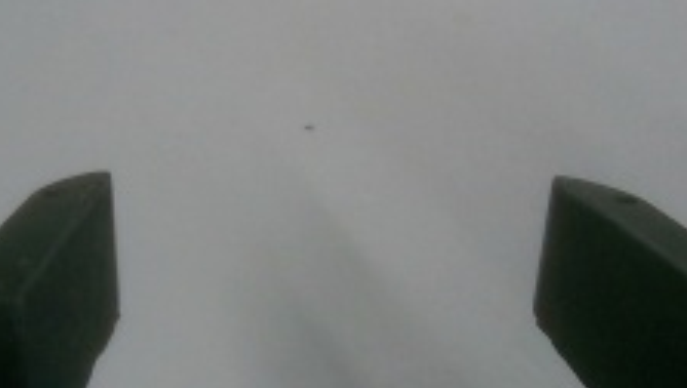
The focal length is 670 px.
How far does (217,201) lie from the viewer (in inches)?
7.57

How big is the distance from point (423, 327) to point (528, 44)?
10.0cm

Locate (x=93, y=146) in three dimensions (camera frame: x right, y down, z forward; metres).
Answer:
(-0.077, -0.015, 0.199)

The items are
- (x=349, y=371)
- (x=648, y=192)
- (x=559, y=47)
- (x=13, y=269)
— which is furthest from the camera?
(x=559, y=47)

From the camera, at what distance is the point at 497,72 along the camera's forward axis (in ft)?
0.704

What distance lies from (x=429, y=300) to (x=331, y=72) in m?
0.079

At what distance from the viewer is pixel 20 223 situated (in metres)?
0.080

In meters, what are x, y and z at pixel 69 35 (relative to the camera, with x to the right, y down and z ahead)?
(-0.094, -0.054, 0.219)

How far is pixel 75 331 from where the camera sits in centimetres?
8.0

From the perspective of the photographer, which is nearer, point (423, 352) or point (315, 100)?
point (423, 352)

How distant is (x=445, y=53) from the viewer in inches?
8.58

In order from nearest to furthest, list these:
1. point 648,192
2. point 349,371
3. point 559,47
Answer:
point 349,371
point 648,192
point 559,47

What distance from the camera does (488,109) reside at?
20.8 cm

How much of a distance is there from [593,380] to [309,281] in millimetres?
98

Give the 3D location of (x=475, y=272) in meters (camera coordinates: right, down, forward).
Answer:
(0.034, 0.021, 0.184)

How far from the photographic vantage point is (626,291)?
86 mm

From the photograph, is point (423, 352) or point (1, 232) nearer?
point (1, 232)

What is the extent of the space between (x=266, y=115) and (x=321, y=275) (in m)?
0.055

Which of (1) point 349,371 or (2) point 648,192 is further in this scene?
(2) point 648,192

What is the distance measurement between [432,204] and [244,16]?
0.299 feet

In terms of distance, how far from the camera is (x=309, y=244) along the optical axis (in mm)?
187

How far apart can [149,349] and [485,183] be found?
103 millimetres

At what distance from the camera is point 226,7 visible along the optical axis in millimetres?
226
